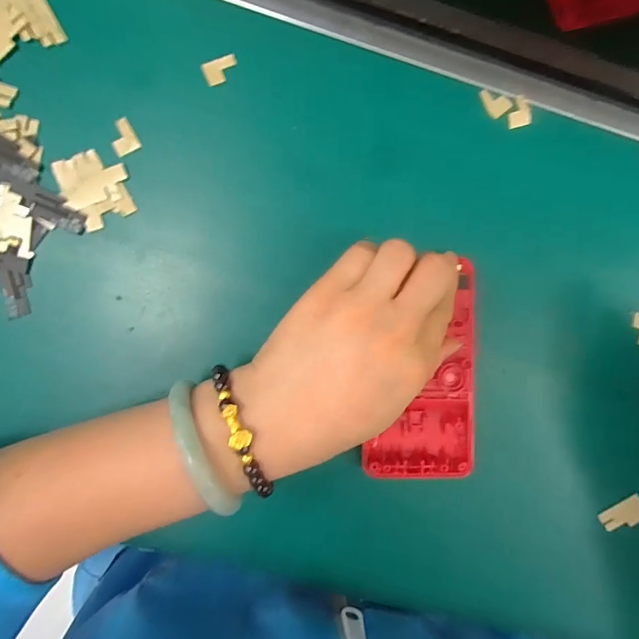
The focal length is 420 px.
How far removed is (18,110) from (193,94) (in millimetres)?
91

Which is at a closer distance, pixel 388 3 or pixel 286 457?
pixel 286 457

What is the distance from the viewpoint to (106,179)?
226 mm

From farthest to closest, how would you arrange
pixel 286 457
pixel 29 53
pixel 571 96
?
pixel 571 96 → pixel 29 53 → pixel 286 457

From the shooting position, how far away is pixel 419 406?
0.241 meters

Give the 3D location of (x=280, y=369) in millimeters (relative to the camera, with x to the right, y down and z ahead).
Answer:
(-17, 22, 192)

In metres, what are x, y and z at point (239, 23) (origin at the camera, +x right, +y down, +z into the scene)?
(-0.045, -0.168, 0.230)

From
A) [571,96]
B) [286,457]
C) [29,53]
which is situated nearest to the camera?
[286,457]

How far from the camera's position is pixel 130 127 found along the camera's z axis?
22.6cm

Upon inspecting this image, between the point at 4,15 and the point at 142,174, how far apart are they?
0.346ft

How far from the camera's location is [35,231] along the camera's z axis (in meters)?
0.224

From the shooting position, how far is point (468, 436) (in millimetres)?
241

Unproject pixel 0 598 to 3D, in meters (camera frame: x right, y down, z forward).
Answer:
(-0.126, 0.110, 0.177)

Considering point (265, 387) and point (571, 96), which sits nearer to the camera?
point (265, 387)

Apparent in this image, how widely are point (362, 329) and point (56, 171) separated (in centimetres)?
18.4

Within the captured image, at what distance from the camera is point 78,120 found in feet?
0.727

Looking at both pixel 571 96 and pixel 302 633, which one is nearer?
pixel 302 633

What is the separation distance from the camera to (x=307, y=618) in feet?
0.753

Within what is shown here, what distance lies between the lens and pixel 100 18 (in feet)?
0.723

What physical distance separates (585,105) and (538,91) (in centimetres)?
3.1

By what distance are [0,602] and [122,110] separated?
231 millimetres

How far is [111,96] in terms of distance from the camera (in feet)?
0.729

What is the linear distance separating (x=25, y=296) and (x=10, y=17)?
0.147 meters
